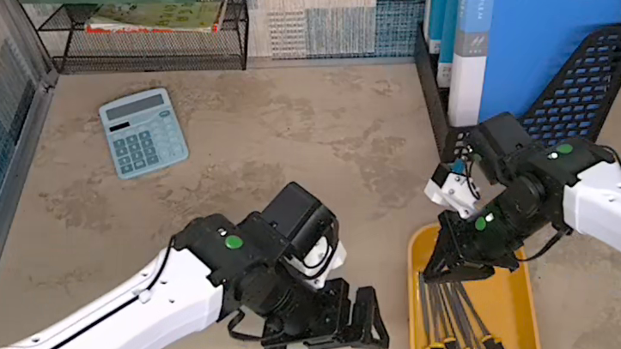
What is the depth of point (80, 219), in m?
1.025
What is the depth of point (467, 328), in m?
0.901
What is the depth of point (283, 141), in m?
1.121
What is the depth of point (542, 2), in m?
0.931
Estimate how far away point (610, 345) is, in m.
0.890
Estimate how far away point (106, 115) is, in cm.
111.6
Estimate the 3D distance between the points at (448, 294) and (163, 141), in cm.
52.5
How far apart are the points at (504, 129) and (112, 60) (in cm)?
82.0
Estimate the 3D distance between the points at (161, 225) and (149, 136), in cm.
16.7
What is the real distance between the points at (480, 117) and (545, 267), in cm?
24.7
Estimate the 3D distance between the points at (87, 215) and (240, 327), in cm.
51.0
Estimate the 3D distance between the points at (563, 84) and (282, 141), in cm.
46.5
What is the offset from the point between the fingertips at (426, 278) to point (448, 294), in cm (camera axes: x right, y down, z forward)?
4.8, 5.0, 11.2
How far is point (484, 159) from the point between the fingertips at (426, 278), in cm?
18.9
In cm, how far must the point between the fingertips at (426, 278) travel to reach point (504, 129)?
22.9
